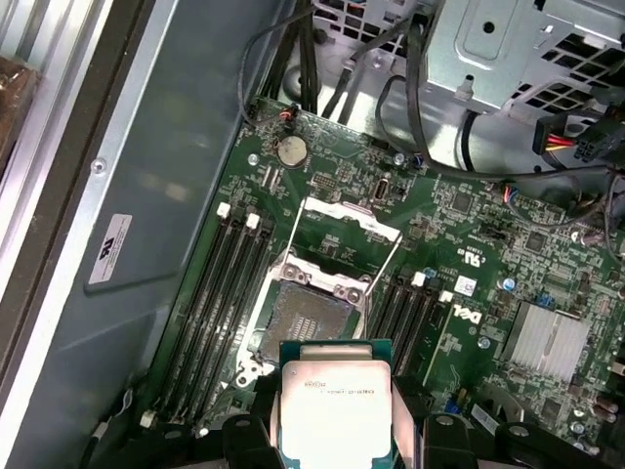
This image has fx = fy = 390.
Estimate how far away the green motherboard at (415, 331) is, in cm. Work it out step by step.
Physical size ≈ 29.9 cm
Endpoints: (194, 251), (596, 397)
Size in the image = √((596 − 194)² + (397 − 251)²) = 428 px
Distance from the camera = focal length × physical size / size in the image = 390 × 29.9 / 428 = 27.2 cm
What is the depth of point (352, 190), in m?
0.269
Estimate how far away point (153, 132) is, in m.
0.159
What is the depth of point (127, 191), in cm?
15.6
